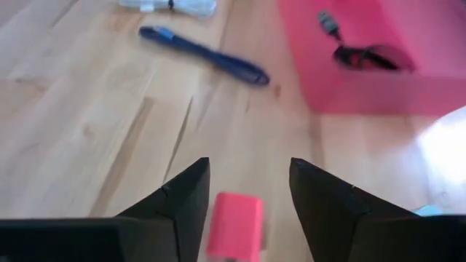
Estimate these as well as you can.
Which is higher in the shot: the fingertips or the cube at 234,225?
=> the fingertips
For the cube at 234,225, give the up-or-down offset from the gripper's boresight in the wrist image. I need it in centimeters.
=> down: 4.9
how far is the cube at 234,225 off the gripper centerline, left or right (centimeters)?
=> left: 0.9
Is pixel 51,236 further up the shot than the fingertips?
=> no
